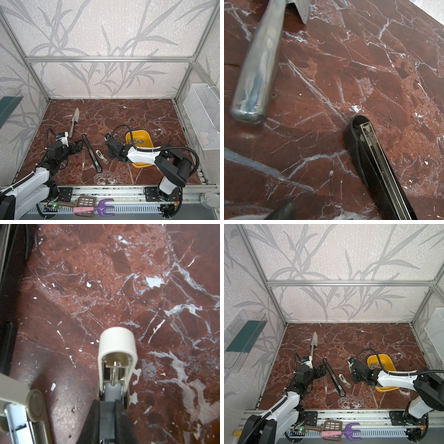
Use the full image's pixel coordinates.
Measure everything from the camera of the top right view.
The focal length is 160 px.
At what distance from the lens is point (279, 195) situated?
0.147 m

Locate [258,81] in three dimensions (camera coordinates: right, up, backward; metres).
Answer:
(-0.058, 0.021, -0.154)

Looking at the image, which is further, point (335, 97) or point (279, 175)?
point (335, 97)

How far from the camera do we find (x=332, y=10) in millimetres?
275

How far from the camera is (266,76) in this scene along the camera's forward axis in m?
0.158

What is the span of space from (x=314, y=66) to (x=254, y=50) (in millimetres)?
67

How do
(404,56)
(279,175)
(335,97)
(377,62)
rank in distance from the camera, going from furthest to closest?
(404,56)
(377,62)
(335,97)
(279,175)

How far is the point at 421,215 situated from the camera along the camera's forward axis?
17.2 cm

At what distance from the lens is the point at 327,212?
15.0 centimetres

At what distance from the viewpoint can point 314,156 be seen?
6.62 inches

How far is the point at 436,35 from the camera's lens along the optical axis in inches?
15.73

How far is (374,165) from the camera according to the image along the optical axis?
6.03 inches

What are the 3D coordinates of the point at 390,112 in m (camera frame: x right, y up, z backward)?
(0.083, -0.003, -0.225)

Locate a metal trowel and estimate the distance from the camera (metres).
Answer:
(261,71), 0.158 metres

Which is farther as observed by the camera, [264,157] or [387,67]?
[387,67]

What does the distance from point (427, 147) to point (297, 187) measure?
0.182 meters

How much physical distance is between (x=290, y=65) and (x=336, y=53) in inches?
2.70
